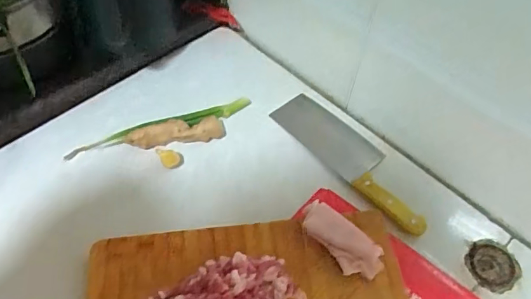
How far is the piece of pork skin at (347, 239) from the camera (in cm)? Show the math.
Edge pixels: (303, 210), (378, 272)
Real span ≈ 12.0 cm
Span in pixels = sqrt((378 - 303)^2 + (272 - 210)^2) = 97 px
Focal length ≈ 470 px
Distance = focal length * real span / span in pixels = 470 * 12.0 / 97 = 58.1 cm
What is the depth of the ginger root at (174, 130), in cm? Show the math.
Edge pixels: (122, 140), (225, 127)
Real span ≈ 15.4 cm
Span in pixels = sqrt((225 - 122)^2 + (140 - 127)^2) = 104 px
Distance = focal length * real span / span in pixels = 470 * 15.4 / 104 = 69.6 cm
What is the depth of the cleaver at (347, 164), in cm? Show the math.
Edge pixels: (282, 105), (427, 227)
Real span ≈ 27.6 cm
Span in pixels = sqrt((427 - 282)^2 + (227 - 105)^2) = 189 px
Distance = focal length * real span / span in pixels = 470 * 27.6 / 189 = 68.6 cm
